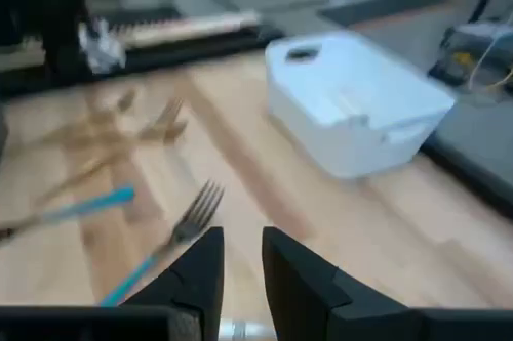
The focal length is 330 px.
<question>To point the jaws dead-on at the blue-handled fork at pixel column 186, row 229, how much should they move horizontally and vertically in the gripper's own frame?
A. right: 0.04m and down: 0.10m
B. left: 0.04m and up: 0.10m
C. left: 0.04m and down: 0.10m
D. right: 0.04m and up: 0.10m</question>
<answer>C</answer>
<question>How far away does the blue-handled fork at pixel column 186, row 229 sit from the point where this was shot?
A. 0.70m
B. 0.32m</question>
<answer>B</answer>
